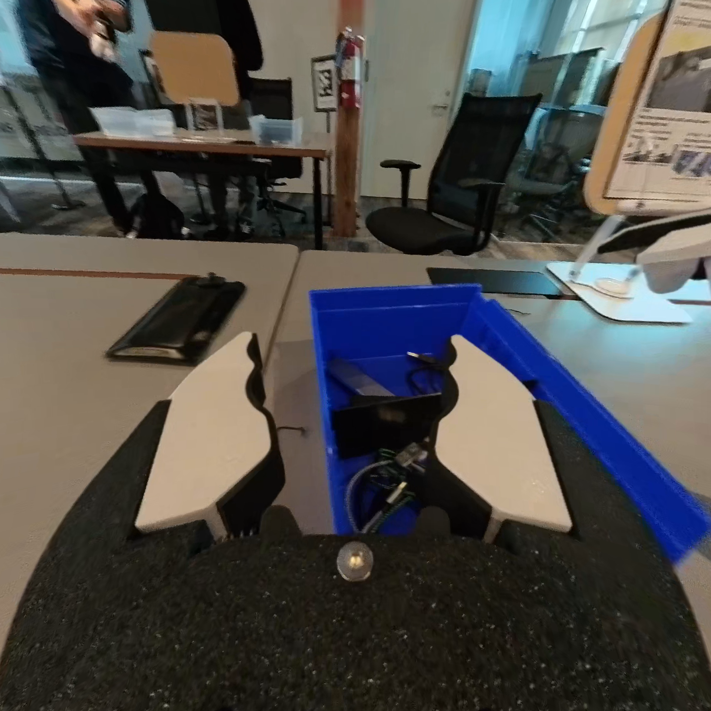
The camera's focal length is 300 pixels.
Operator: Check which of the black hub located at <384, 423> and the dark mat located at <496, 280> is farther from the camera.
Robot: The dark mat is the more distant one.
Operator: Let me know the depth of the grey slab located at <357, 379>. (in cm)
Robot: Around 35.9 centimeters.
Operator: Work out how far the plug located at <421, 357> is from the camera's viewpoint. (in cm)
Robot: It's 39.5 centimeters away.
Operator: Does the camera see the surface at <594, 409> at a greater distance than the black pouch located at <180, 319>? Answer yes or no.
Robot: No
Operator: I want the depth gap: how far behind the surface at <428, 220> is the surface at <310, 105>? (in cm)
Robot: Approximately 143.6 centimeters.
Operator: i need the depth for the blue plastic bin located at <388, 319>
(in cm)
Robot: It's about 37.5 centimeters away.
